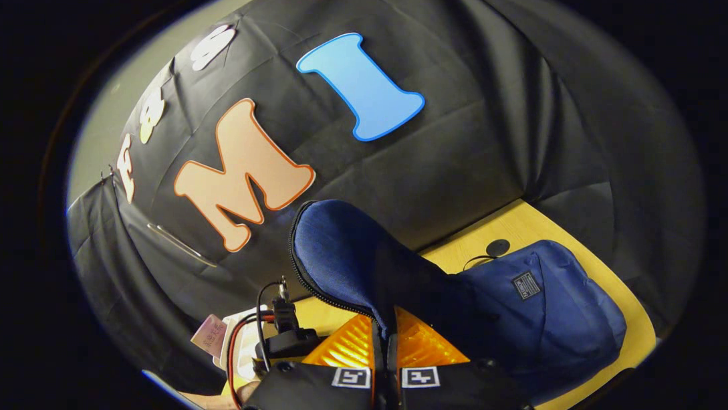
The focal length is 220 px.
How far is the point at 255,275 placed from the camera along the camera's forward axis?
60.1 cm

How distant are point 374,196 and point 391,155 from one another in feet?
0.33

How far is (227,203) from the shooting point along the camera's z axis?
1.509 ft

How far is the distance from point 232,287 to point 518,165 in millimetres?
1057

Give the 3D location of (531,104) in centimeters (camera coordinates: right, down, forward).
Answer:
(34.7, -25.9, 30.3)

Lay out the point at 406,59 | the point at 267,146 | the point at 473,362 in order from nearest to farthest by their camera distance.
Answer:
the point at 473,362 → the point at 406,59 → the point at 267,146

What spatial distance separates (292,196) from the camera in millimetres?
449

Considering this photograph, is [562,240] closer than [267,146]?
Yes

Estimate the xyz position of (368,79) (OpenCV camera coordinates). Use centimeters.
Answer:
(0.0, -27.3, 34.4)

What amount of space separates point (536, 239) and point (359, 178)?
38.8cm

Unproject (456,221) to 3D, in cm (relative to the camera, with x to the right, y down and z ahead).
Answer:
(22.0, 4.3, 47.0)

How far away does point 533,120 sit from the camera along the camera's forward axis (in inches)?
12.62

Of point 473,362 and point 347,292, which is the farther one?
point 347,292

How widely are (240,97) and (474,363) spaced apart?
579mm

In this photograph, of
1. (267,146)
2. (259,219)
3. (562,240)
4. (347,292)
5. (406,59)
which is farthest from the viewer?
(259,219)

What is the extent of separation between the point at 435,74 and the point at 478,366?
46.3 centimetres

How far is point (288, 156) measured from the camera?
1.360ft

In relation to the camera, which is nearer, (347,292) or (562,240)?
(347,292)

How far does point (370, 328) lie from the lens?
10.2 cm

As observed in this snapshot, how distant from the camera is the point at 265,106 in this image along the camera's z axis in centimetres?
37.8

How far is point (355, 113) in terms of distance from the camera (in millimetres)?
372

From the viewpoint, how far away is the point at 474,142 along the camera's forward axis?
1.231 ft

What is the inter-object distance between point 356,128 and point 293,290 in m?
0.59
